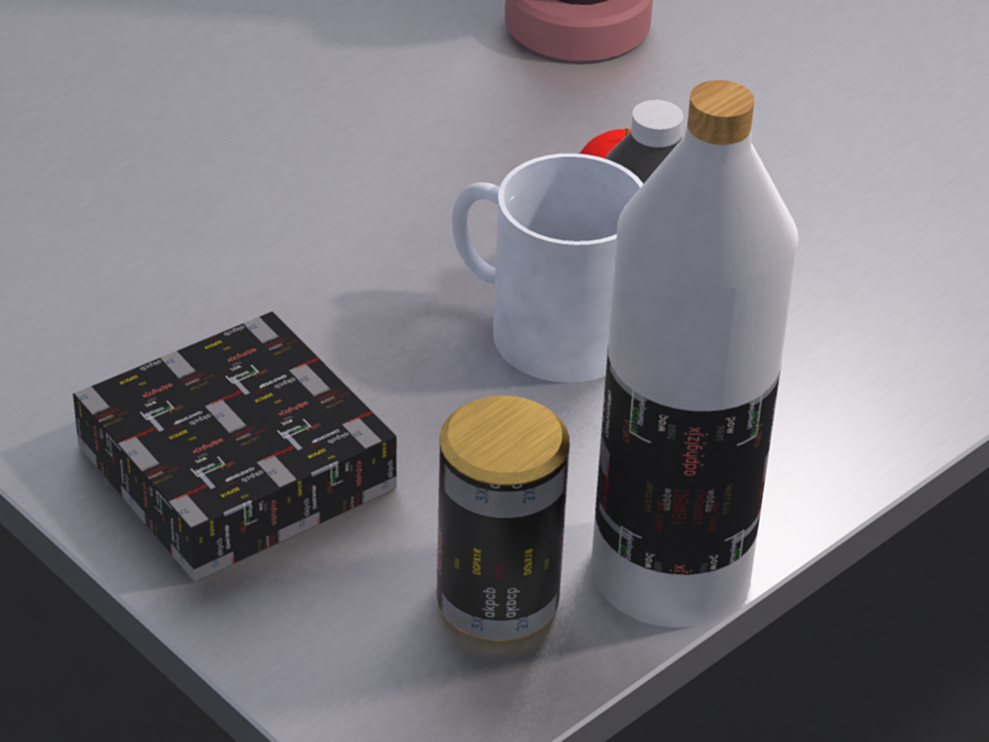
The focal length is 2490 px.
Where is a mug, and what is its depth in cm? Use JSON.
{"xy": [547, 273], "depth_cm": 142.4}
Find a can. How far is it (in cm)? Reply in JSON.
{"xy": [501, 517], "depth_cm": 125.2}
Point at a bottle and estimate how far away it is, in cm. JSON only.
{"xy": [692, 372], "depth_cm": 121.0}
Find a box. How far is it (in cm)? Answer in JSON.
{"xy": [235, 443], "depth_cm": 136.6}
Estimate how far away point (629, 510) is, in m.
1.287
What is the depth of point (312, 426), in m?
1.379
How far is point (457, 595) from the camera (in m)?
1.301
